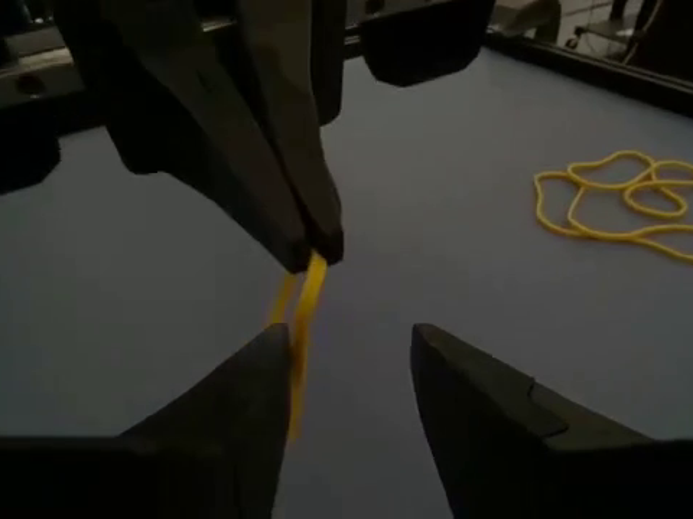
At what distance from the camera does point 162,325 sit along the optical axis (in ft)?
0.823

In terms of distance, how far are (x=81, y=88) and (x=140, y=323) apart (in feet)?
0.513

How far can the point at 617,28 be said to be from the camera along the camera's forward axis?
8.697 feet

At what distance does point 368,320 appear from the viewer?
0.250 meters

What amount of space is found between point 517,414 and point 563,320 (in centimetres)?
20.0

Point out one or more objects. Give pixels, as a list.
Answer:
- yellow rubber band (306, 294)

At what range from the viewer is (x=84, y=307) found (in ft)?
0.862

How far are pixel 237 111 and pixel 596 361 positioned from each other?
0.675ft

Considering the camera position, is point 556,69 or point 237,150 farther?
point 556,69

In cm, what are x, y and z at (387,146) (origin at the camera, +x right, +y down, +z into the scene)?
(3.3, -9.3, 39.2)

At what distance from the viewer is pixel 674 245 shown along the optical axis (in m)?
0.288

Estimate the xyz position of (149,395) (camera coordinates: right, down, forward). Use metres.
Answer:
(-0.095, 0.066, 0.218)

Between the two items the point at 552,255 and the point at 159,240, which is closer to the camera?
the point at 552,255

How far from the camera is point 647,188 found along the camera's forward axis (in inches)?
13.08

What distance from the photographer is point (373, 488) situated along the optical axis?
0.184 meters

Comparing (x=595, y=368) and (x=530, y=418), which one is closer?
(x=530, y=418)

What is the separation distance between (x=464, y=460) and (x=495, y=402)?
0.017 meters

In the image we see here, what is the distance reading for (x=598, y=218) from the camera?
0.310 metres
